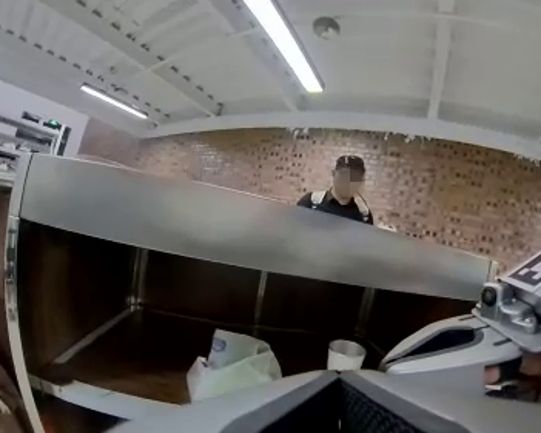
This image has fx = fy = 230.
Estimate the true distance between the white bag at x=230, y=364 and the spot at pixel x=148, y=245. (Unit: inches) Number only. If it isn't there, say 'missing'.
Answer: 8.3
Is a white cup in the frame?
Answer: Yes
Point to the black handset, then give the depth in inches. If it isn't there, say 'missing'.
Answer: missing
